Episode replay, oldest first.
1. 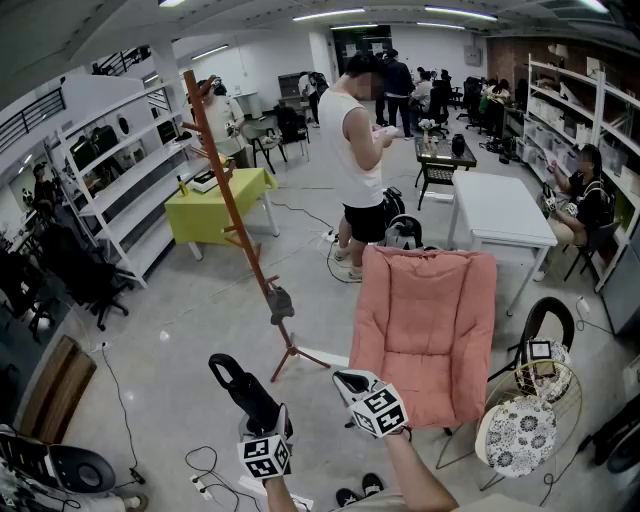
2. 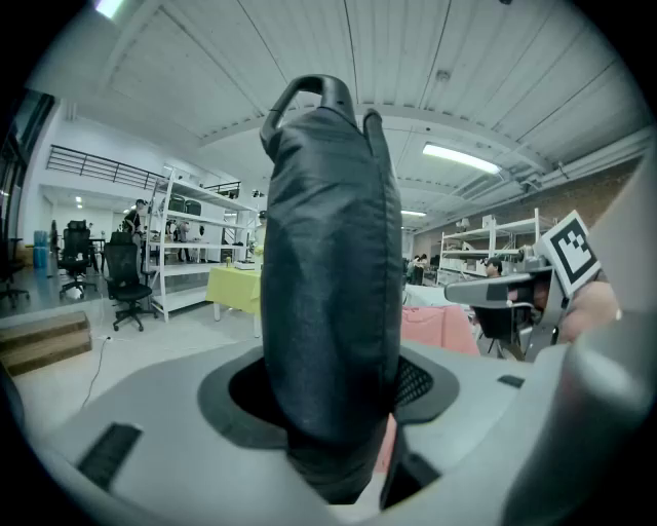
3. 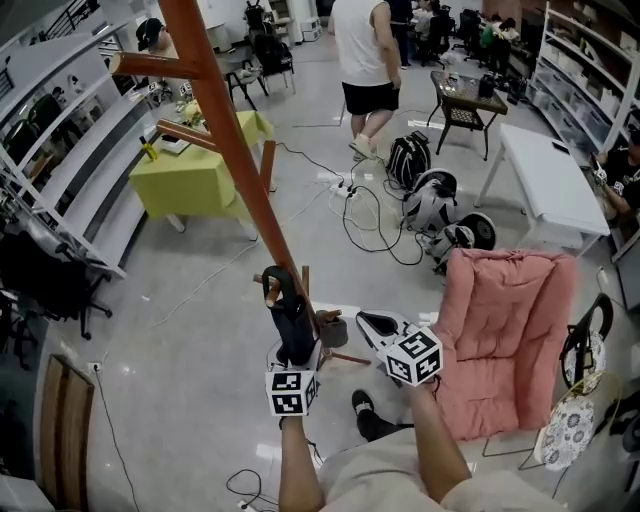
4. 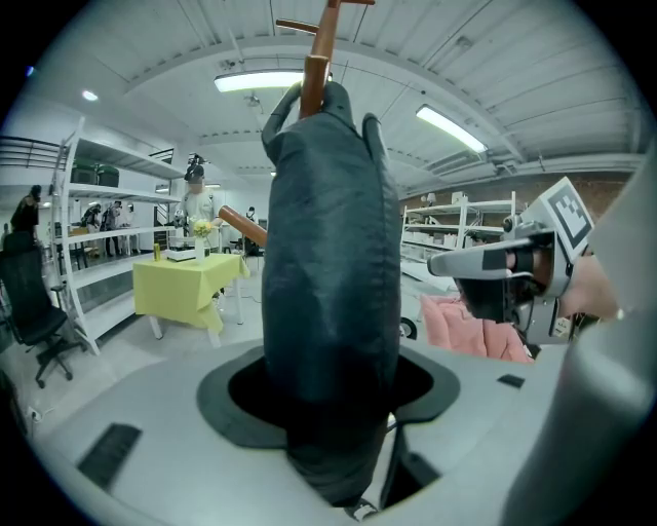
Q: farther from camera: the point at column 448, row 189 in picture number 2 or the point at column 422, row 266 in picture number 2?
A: the point at column 422, row 266 in picture number 2
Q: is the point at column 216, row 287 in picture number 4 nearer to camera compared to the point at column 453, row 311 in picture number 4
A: no
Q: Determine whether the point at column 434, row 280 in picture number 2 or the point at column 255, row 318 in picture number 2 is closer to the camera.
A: the point at column 255, row 318 in picture number 2
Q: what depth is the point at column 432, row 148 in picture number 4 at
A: around 2.19 m
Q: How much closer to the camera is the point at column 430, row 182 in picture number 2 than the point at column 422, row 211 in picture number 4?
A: 0.66 m
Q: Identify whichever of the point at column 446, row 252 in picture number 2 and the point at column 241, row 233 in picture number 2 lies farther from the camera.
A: the point at column 446, row 252 in picture number 2
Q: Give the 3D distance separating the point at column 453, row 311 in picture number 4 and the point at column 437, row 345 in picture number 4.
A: around 0.18 m
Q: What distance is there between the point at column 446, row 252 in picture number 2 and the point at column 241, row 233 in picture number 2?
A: around 5.19 m
